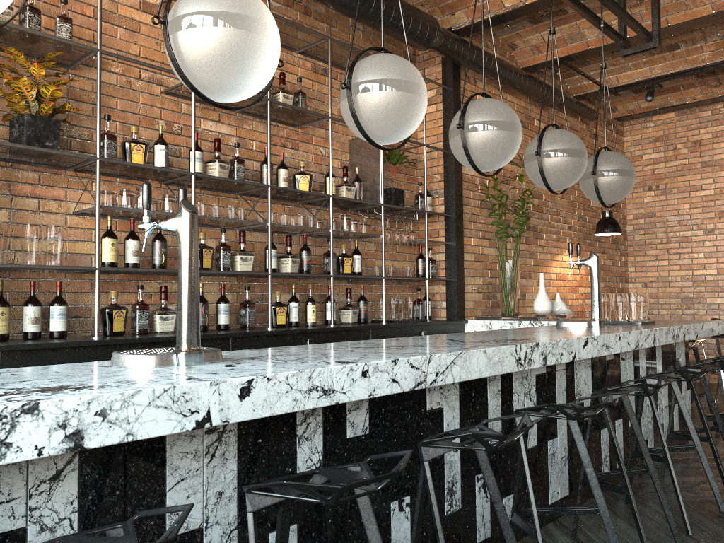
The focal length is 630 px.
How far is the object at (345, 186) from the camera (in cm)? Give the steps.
Endpoints: (346, 165), (346, 198)
Physical span ≈ 25.4 cm
Span in pixels = 198 − 165 = 33 px
Distance = focal length × physical span ÷ span in pixels = 630 × 25.4 ÷ 33 = 484.9 cm
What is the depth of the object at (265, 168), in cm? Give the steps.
Endpoints: (267, 147), (267, 184)
Physical span ≈ 25.6 cm
Span in pixels = 184 − 147 = 37 px
Distance = focal length × physical span ÷ span in pixels = 630 × 25.6 ÷ 37 = 435.9 cm
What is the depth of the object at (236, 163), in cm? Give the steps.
Endpoints: (239, 143), (235, 179)
Physical span ≈ 24.1 cm
Span in pixels = √((239 − 235)² + (179 − 143)²) = 36 px
Distance = focal length × physical span ÷ span in pixels = 630 × 24.1 ÷ 36 = 421.8 cm
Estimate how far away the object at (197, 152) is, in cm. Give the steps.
Endpoints: (196, 131), (196, 173)
Physical span ≈ 25.9 cm
Span in pixels = 173 − 131 = 42 px
Distance = focal length × physical span ÷ span in pixels = 630 × 25.9 ÷ 42 = 388.5 cm
